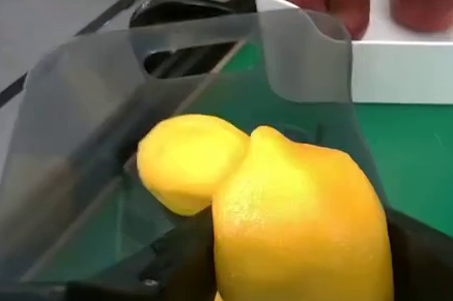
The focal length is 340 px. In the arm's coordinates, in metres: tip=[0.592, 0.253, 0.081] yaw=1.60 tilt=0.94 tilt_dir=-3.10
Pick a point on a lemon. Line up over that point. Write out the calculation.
Lemon: at (298, 241)
Where the gripper would land: (301, 218)
Gap right in the picture: about -0.003 m
Gap up in the picture: about -0.017 m
Picture right, in the arm's axes = (cos(yaw), sin(yaw)) = (cos(1.60), sin(1.60)) = (-0.029, 1.000)
Picture up, in the arm's axes = (-sin(yaw), cos(yaw)) = (-1.000, -0.029)
Move = gap right * picture right + gap up * picture up = -0.003 * (-0.029, 1.000) + (-0.017) * (-1.000, -0.029) = (0.017, -0.003) m
New position = tip + move = (0.592, 0.253) + (0.017, -0.003) = (0.609, 0.250) m
Length of the move = sqrt(0.017^2 + (-0.003)^2) = 0.017 m
Already lined up (within 0.02 m)? 0.017 < 0.02, so yes
